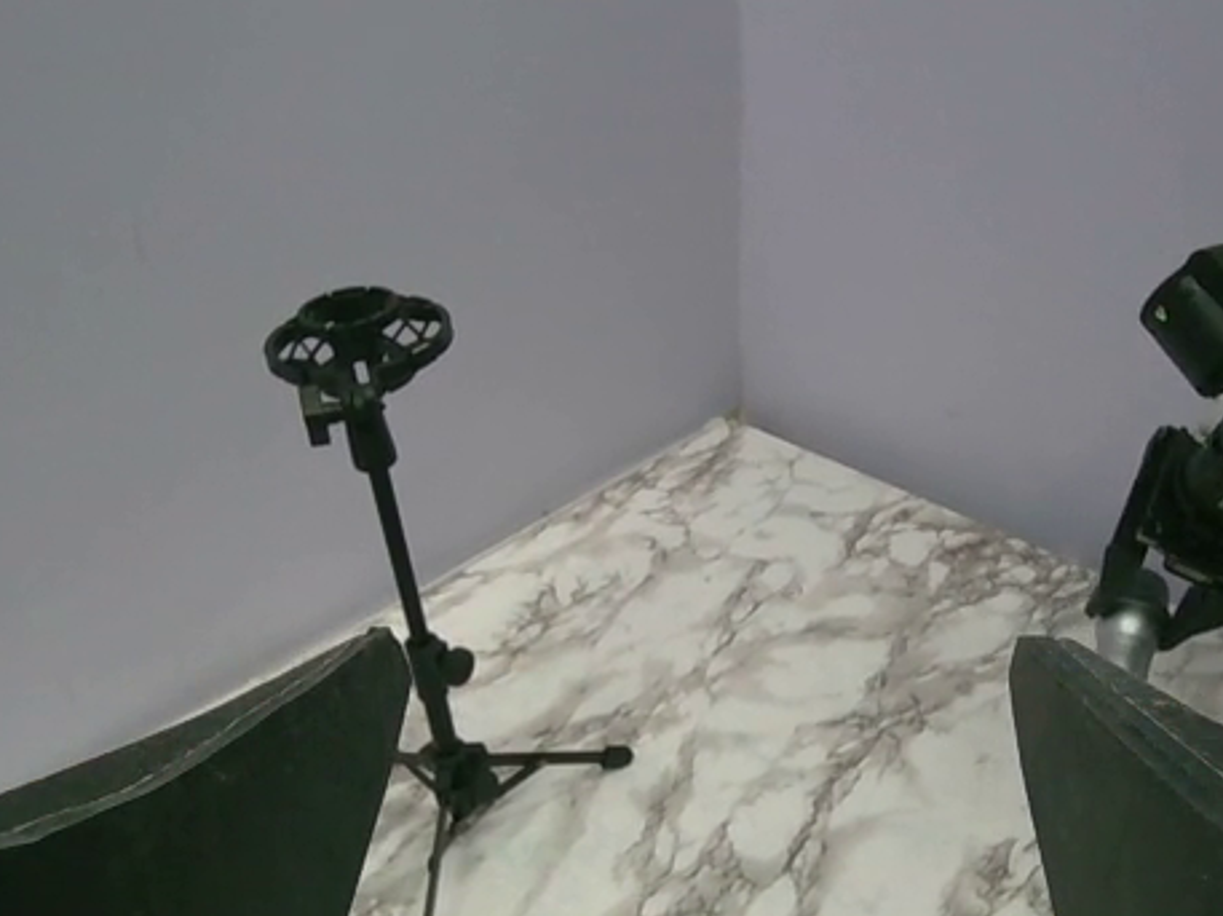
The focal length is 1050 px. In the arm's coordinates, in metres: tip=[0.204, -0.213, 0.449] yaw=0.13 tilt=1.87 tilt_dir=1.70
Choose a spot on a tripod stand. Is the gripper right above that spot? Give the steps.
Tripod stand: pixel (362, 341)
Going straight down, the gripper lands: below the picture
Gap right in the picture ~ -0.190 m
Gap up in the picture ~ 0.373 m
Picture right, in the arm's axes = (cos(yaw), sin(yaw)) = (cos(0.13), sin(0.13)) = (0.992, 0.130)
Picture up, in the arm's axes = (-sin(yaw), cos(yaw)) = (-0.130, 0.992)
Move = gap right * picture right + gap up * picture up = -0.190 * (0.992, 0.130) + 0.373 * (-0.130, 0.992) = (-0.237, 0.345) m
New position = tip + move = (0.204, -0.213) + (-0.237, 0.345) = (-0.033, 0.132) m
Length of the move = sqrt((-0.237)**2 + 0.345**2) = 0.419 m
Lined up (within 0.02 m)? 0.419 >= 0.02, so no
